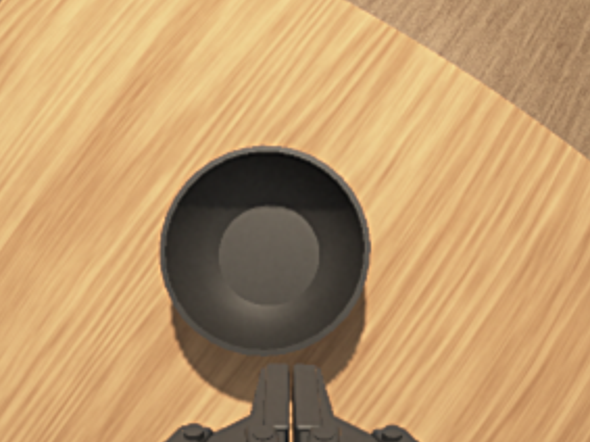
1. How far does the surface at (397, 382) sit from the bowl located at (265, 251)? Answer in centimeters.
Approximately 9.9 cm.
2. Is the surface at (48, 257) less than 10 cm from the camera?
No.
3. At what distance from the camera does the bowl located at (265, 251) appear? Answer in centimeters.
Approximately 27.5 cm.
4. Judge whether the surface at (395, 109) lies more than 60 cm away from the camera.
No.
5. Compute the depth of the surface at (169, 119) in camera coordinates. Answer in centimeters.
Approximately 29.8 cm.
